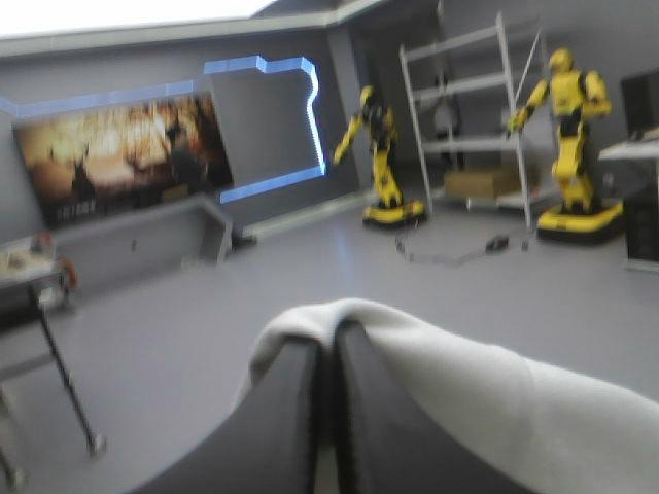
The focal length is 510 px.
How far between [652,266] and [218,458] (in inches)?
66.46

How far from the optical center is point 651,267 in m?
1.467

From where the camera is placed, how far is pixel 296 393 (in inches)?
3.30

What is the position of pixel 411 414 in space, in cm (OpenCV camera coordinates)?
(1.3, 2.9, 7.8)

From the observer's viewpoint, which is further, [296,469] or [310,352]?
[310,352]

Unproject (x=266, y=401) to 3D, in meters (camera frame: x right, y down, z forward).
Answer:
(-0.009, 0.029, 0.082)

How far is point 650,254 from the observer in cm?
147.2

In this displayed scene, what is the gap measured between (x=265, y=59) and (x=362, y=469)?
2.980 m

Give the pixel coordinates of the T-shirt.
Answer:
(464, 381)

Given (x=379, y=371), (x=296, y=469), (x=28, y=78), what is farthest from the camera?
(x=28, y=78)

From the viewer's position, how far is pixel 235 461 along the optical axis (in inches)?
2.56

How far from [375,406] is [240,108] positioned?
2859mm

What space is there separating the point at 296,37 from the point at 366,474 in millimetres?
3066

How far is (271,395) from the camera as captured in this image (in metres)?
0.084

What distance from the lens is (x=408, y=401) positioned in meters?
0.082

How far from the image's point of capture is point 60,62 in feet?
8.141

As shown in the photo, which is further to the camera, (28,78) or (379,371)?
(28,78)

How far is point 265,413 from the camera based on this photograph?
0.078 m
